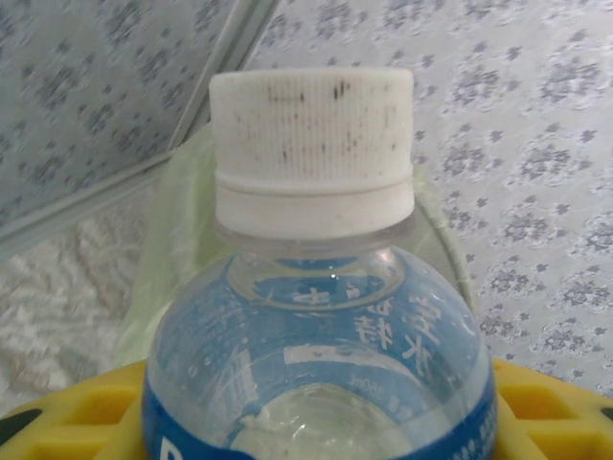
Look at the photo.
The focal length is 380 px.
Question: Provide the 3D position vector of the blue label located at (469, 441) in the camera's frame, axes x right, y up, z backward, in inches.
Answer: [1.0, -1.3, -2.3]

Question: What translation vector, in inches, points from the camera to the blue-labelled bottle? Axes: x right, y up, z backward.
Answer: [0.1, -0.8, -2.6]

